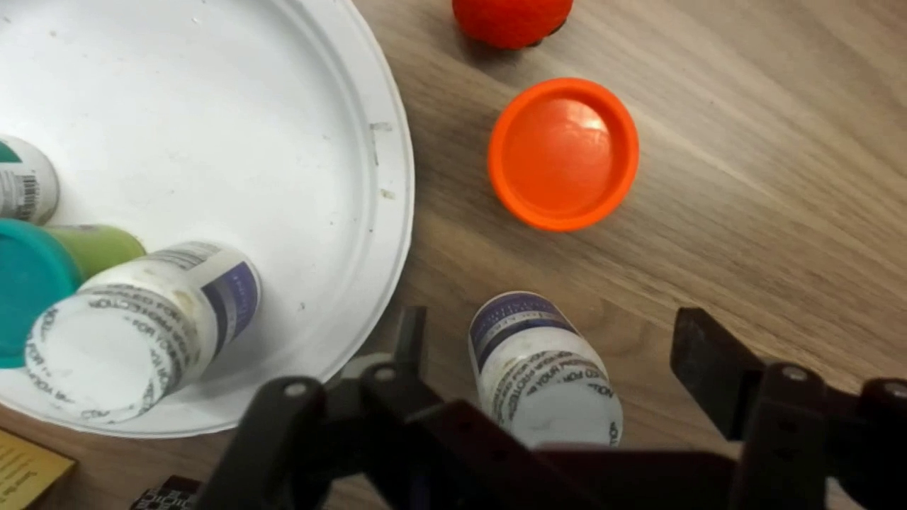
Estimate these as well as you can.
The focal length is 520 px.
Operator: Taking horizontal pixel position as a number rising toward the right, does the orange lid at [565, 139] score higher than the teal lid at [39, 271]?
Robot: yes
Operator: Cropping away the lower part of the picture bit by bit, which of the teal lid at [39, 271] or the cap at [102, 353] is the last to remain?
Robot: the teal lid
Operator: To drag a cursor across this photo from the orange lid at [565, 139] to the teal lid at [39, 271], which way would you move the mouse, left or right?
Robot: left
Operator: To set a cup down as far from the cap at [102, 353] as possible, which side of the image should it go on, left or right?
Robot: right
